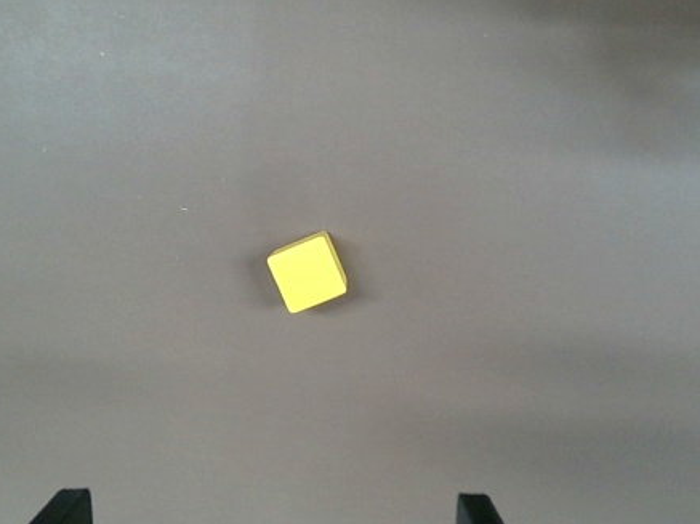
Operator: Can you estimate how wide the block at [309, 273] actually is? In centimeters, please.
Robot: Something like 5.6 centimeters.
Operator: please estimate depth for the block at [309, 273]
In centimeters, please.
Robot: That's 49.0 centimeters.
